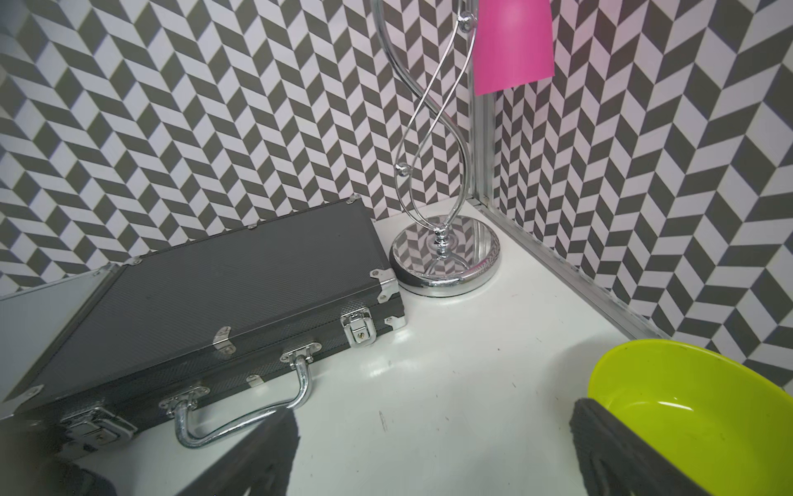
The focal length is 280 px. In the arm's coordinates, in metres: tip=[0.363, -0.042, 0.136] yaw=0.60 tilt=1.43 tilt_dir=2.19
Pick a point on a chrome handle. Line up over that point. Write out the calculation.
Chrome handle: at (186, 404)
Going straight down, the gripper lands: below the image
Gap right in the image ≈ -0.217 m
Gap up in the image ≈ 0.085 m
Image right, in the arm's axes = (cos(yaw), sin(yaw)) = (cos(0.60), sin(0.60)) = (0.825, 0.565)
Image up, in the arm's axes = (-sin(yaw), cos(yaw)) = (-0.565, 0.825)
Move = gap right × image right + gap up × image up = -0.217 × (0.825, 0.565) + 0.085 × (-0.565, 0.825) = (-0.227, -0.052) m
Goal = tip + move = (0.363, -0.042) + (-0.227, -0.052) = (0.136, -0.094) m
Length of the move = √((-0.227)² + (-0.052)²) = 0.233 m
Already lined up (within 0.02 m)? 0.233 ≥ 0.02, so no
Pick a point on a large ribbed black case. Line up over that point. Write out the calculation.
Large ribbed black case: at (271, 280)
Going straight down, the gripper lands: below the image
Gap right in the image ≈ -0.159 m
Gap up in the image ≈ 0.190 m
Image right, in the arm's axes = (cos(yaw), sin(yaw)) = (cos(0.60), sin(0.60)) = (0.825, 0.565)
Image up, in the arm's axes = (-sin(yaw), cos(yaw)) = (-0.565, 0.825)
Move = gap right × image right + gap up × image up = -0.159 × (0.825, 0.565) + 0.190 × (-0.565, 0.825) = (-0.239, 0.067) m
Goal = tip + move = (0.363, -0.042) + (-0.239, 0.067) = (0.124, 0.025) m
Length of the move = √((-0.239)² + 0.067²) = 0.248 m
Already lined up (within 0.02 m)? 0.248 ≥ 0.02, so no
